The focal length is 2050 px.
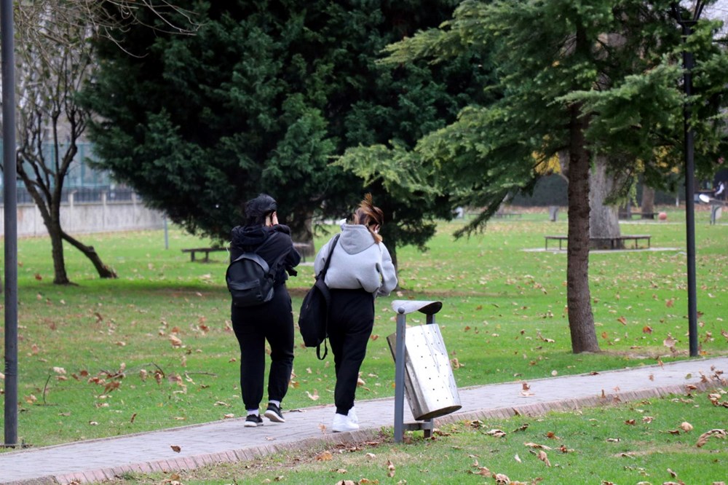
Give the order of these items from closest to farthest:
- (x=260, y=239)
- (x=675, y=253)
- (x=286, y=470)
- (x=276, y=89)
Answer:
(x=286, y=470) < (x=260, y=239) < (x=276, y=89) < (x=675, y=253)

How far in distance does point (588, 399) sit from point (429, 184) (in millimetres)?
18446

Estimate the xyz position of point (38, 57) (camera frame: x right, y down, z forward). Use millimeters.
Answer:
(-7212, -4102, 45319)

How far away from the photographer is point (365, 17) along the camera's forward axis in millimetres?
40778

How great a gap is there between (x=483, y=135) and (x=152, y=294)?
19.9 metres

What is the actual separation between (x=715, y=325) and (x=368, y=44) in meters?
12.8

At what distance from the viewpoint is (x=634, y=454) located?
13.9m

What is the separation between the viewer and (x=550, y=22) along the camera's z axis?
2174 centimetres

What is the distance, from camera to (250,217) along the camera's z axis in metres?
16.1

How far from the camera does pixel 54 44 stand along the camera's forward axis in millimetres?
42025

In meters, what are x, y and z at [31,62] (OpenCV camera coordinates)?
(-7.11, -3.85, 43.78)

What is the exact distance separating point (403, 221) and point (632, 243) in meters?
30.4

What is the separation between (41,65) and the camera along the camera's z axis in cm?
4636

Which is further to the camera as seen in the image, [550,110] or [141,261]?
[141,261]

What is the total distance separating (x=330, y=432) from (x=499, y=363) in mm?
9362

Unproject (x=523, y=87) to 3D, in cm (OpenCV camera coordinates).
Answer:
(184, -179, 2362)

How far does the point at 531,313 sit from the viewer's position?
35317mm

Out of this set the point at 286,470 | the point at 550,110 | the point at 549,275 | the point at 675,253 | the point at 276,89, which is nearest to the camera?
the point at 286,470

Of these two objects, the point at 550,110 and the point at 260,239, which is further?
the point at 550,110

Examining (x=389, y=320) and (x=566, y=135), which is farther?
(x=389, y=320)

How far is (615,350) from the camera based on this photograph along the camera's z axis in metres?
26.1

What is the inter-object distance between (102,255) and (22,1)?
3382cm

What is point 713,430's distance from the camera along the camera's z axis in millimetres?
15092
